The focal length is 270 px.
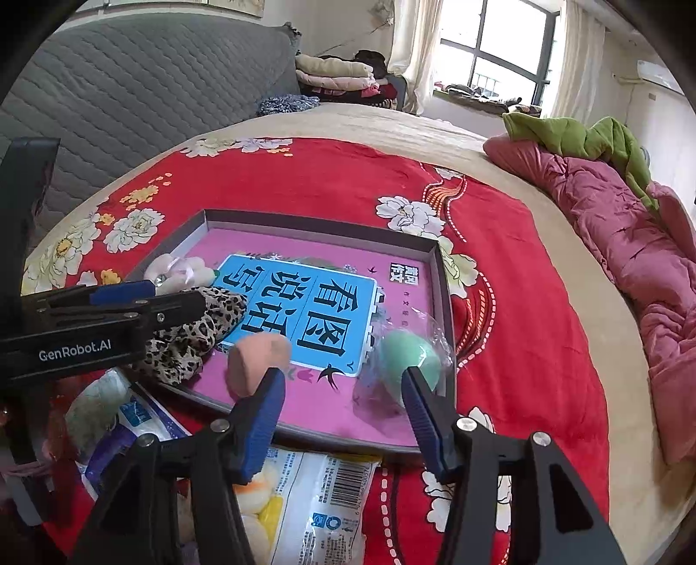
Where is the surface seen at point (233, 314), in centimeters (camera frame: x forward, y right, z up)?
(20.2, -9.0, -0.8)

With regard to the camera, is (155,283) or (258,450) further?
(155,283)

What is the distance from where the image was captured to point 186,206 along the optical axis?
34.4 centimetres

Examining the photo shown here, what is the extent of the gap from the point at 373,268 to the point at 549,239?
42.0 cm

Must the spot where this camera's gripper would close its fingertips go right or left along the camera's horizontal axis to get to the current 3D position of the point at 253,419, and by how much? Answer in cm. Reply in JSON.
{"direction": "left", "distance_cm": 3.2}

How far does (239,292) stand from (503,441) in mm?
240

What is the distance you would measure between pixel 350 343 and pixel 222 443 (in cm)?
15.2

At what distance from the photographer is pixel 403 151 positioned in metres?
0.623

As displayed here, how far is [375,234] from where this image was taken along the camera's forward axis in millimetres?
294

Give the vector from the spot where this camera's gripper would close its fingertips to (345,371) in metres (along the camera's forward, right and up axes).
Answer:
(0.066, -0.001, -0.014)

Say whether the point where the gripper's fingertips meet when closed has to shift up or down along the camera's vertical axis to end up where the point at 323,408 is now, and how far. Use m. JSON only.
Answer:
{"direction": "down", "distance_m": 0.035}

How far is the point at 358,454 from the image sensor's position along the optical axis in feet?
0.454

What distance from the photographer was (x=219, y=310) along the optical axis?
19.1 centimetres

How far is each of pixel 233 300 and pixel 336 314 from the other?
0.089 m

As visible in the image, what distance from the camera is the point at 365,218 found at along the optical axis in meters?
0.351

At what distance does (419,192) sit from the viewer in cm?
41.9

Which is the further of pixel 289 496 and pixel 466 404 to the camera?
pixel 466 404

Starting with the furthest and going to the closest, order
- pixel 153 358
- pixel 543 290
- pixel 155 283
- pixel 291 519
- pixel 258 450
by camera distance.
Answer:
pixel 543 290
pixel 155 283
pixel 153 358
pixel 291 519
pixel 258 450

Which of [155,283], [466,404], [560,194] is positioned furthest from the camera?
[560,194]

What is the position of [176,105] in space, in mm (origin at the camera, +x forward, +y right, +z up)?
(555, -550, 648)

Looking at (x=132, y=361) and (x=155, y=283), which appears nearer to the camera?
(x=132, y=361)

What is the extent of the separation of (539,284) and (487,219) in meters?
0.153

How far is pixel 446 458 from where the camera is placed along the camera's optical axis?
68mm

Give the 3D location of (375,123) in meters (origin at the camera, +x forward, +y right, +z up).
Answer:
(0.913, 0.124, 0.747)

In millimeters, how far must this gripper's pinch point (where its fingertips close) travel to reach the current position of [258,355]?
61

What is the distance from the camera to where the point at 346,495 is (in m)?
0.115

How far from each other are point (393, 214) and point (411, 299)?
0.161 metres
